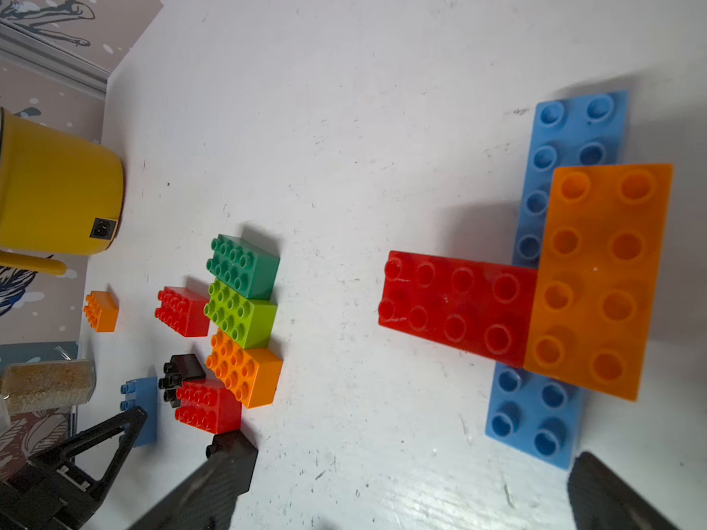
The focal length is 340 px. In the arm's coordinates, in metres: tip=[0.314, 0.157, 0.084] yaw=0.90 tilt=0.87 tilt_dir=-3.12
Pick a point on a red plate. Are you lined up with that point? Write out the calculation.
Red plate: at (450, 309)
Spot straight below the gripper: (481, 432)
Gap right in the image ≈ -0.004 m
Gap up in the image ≈ 0.045 m
Image right, in the arm's axes = (cos(yaw), sin(yaw)) = (cos(0.90), sin(0.90)) = (0.622, 0.783)
Image up, in the arm's axes = (-sin(yaw), cos(yaw)) = (-0.783, 0.622)
Move = gap right × image right + gap up × image up = -0.004 × (0.622, 0.783) + 0.045 × (-0.783, 0.622) = (-0.038, 0.025) m
Target = tip + move = (0.314, 0.157) + (-0.038, 0.025) = (0.276, 0.182) m
Length of the move = √((-0.038)² + 0.025²) = 0.045 m
Lined up (within 0.02 m)? 0.045 ≥ 0.02, so no
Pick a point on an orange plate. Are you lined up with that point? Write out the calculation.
Orange plate: at (598, 277)
Spot straight below the gripper: (481, 432)
Gap right in the image ≈ 0.047 m
Gap up in the image ≈ 0.052 m
Image right, in the arm's axes = (cos(yaw), sin(yaw)) = (cos(0.90), sin(0.90)) = (0.622, 0.783)
Image up, in the arm's axes = (-sin(yaw), cos(yaw)) = (-0.783, 0.622)
Move = gap right × image right + gap up × image up = 0.047 × (0.622, 0.783) + 0.052 × (-0.783, 0.622) = (-0.011, 0.069) m
Target = tip + move = (0.314, 0.157) + (-0.011, 0.069) = (0.303, 0.226) m
Length of the move = √((-0.011)² + 0.069²) = 0.070 m
Lined up (within 0.02 m)? 0.070 ≥ 0.02, so no
